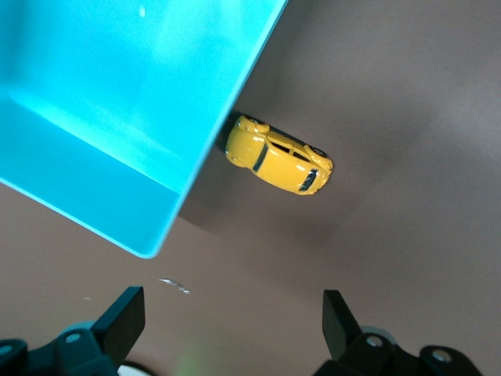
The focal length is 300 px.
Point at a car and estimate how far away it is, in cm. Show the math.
Pixel: (279, 157)
Edge pixels: (263, 180), (285, 133)
Size in the image = sqrt((285 - 263)**2 + (180 - 133)**2) = 52 px
Physical size ~ 5.3 cm
Depth = focal length * physical size / size in the image = 300 * 5.3 / 52 = 30.6 cm
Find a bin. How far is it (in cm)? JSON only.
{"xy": [117, 103], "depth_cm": 31.2}
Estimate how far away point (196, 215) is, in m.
0.361
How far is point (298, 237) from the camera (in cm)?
35.1
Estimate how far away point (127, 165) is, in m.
0.342
